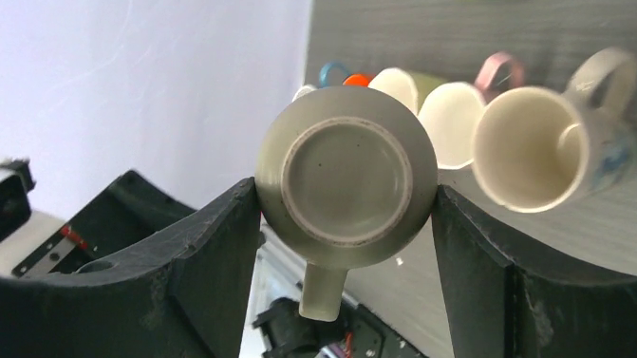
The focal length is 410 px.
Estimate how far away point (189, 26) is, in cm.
72.9
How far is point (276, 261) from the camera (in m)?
0.864
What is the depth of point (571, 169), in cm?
39.9
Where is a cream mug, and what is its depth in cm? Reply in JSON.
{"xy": [554, 149], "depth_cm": 40.2}
